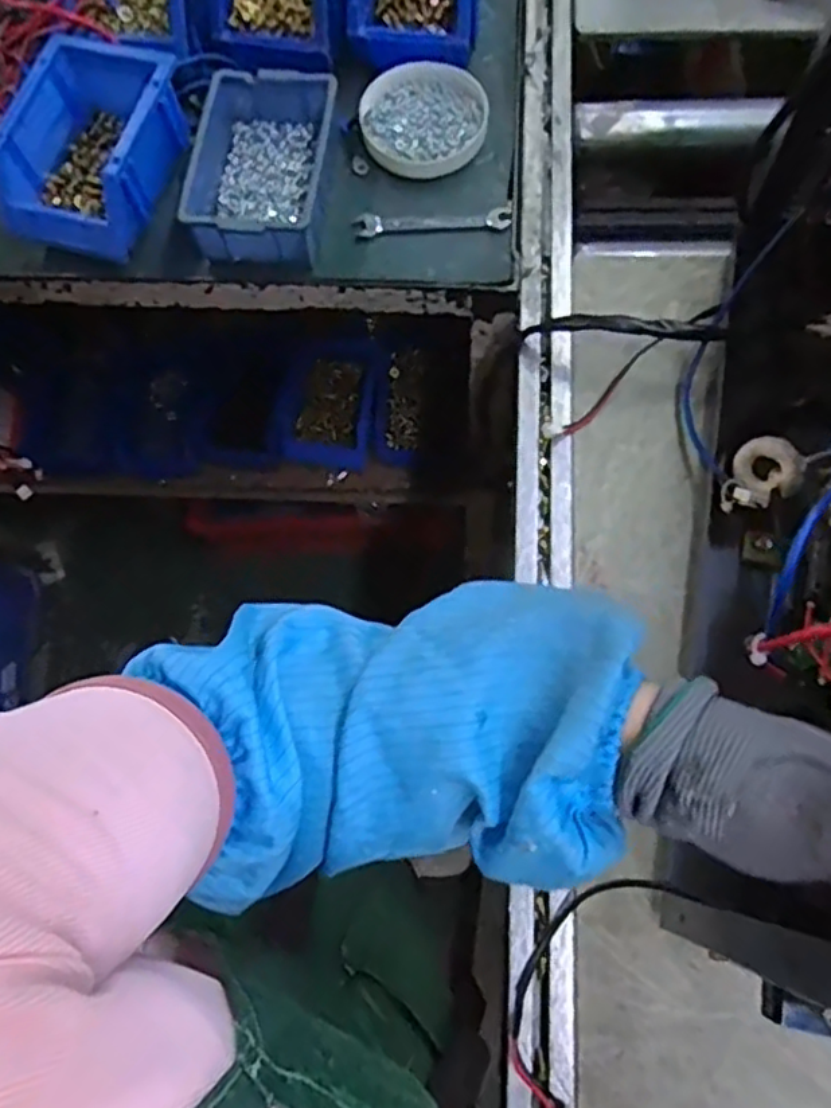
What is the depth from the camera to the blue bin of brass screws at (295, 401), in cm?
100.5
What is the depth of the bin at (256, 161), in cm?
63.2
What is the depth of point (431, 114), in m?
0.647
